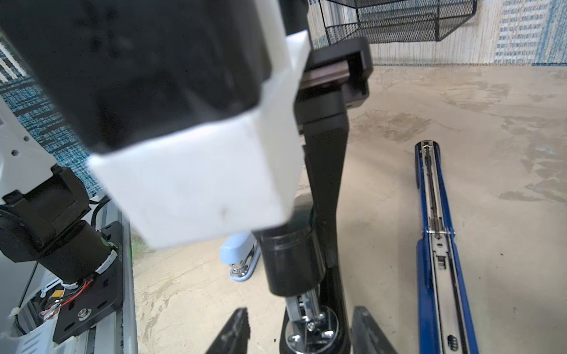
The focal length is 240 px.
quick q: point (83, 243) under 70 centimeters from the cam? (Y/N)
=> Y
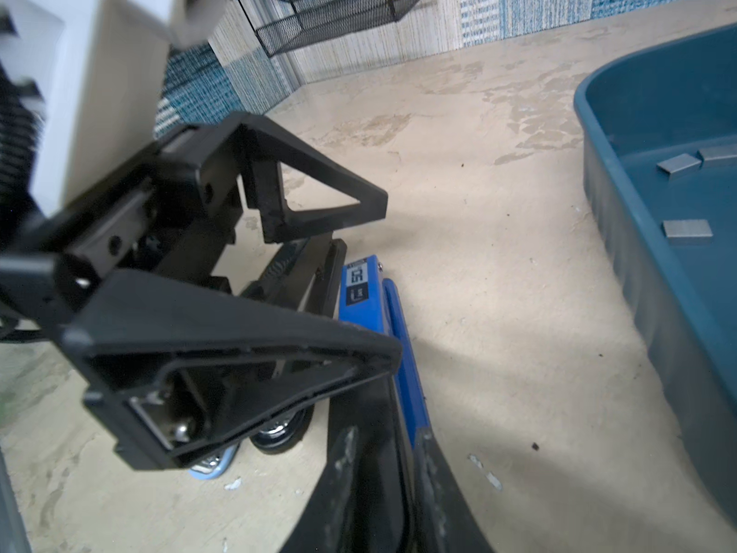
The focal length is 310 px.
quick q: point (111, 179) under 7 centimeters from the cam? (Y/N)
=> N
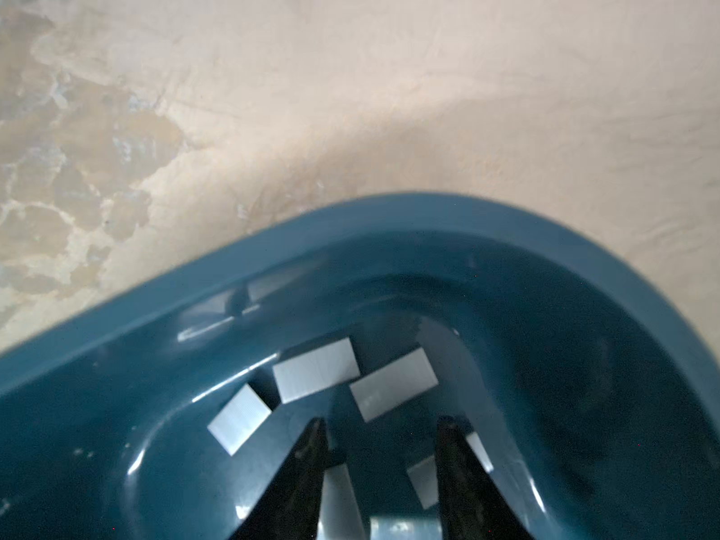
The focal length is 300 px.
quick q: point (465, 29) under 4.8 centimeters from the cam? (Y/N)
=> N
